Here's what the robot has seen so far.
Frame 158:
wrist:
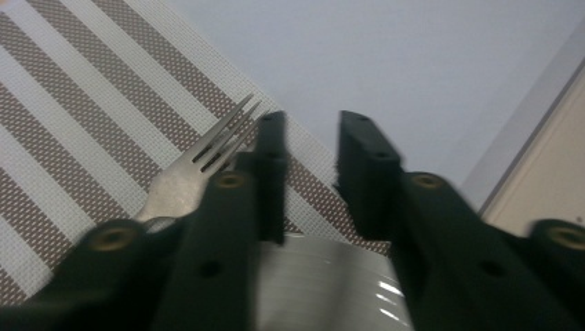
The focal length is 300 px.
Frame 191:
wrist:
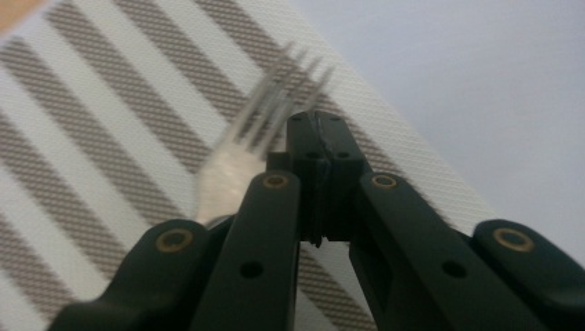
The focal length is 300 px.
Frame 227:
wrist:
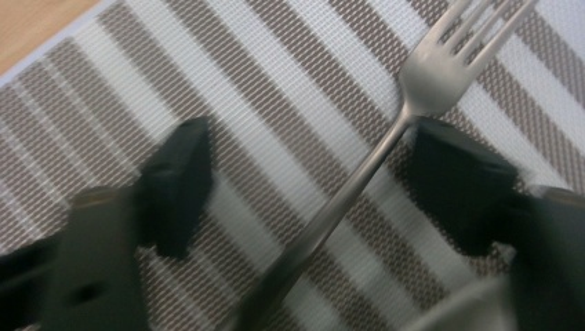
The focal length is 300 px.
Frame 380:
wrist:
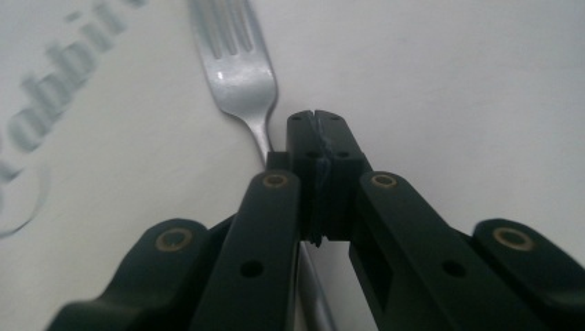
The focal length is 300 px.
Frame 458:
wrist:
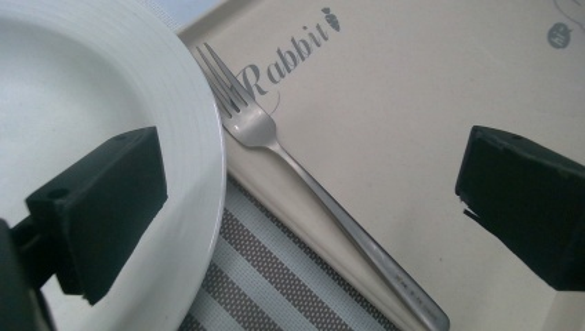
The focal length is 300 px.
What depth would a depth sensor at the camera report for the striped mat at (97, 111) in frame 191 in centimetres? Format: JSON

{"estimate_cm": 11.2}

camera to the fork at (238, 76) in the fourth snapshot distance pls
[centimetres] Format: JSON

{"estimate_cm": 10.8}

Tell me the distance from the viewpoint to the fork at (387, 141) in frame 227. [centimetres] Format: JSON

{"estimate_cm": 10.6}

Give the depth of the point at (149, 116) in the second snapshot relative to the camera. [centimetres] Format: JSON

{"estimate_cm": 11.2}

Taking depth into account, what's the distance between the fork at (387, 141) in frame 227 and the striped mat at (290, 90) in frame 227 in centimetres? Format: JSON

{"estimate_cm": 3.9}

